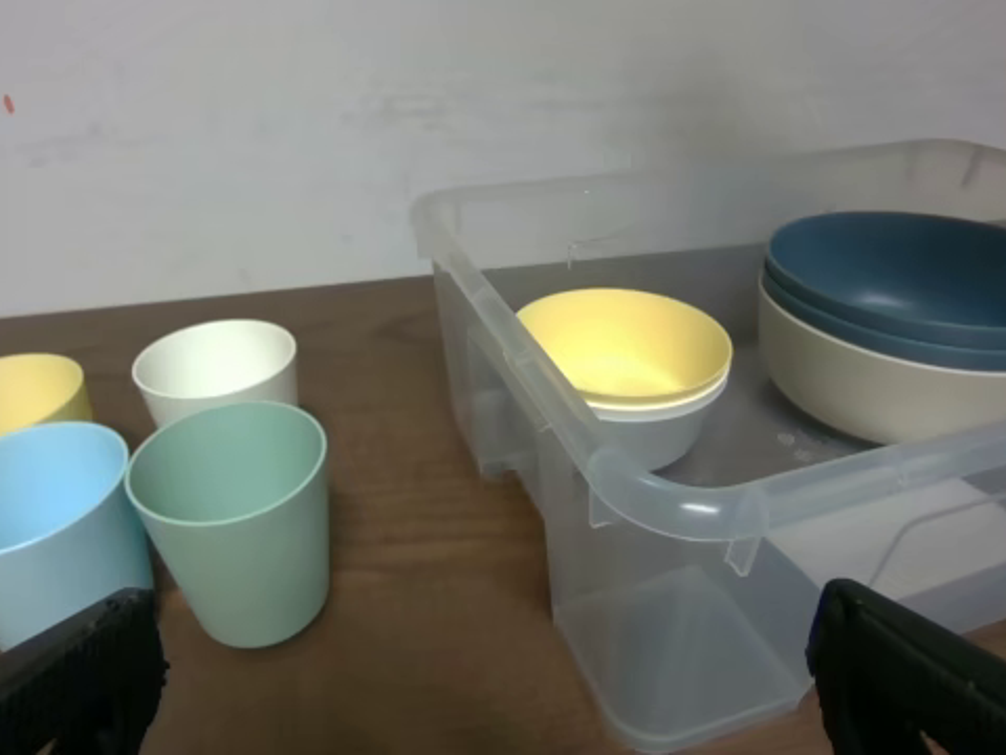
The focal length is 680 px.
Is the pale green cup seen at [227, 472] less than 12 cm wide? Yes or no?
yes
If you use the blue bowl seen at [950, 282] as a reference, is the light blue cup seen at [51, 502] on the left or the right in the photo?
left
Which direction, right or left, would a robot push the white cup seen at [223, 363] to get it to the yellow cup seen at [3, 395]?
left
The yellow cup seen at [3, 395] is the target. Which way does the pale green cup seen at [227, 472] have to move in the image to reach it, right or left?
left
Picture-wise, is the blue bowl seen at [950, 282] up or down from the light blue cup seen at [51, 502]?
up
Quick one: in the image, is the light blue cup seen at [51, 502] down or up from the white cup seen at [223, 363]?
down
